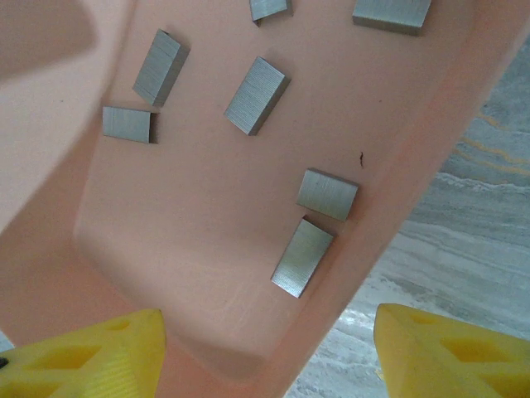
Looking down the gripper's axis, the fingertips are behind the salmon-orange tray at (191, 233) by 48 mm.
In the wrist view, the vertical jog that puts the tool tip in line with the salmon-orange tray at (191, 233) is 1 mm up.
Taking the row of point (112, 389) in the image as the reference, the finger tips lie above it.
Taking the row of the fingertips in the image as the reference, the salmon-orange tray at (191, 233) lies above it.
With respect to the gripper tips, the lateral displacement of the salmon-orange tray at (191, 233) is 32 mm left.
